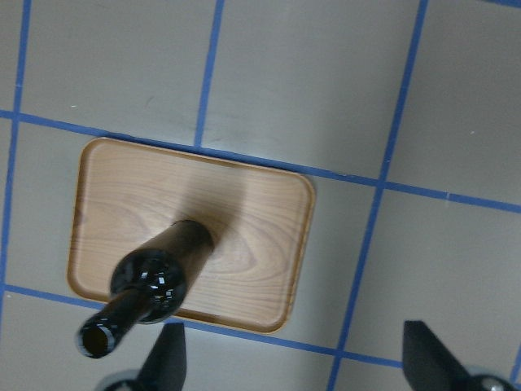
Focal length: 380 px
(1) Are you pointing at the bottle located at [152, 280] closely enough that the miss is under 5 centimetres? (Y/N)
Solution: N
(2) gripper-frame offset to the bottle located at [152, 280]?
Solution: left 11.0 centimetres, then down 3.4 centimetres, then forward 16.9 centimetres
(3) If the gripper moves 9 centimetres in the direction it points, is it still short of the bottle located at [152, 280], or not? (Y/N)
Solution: Y
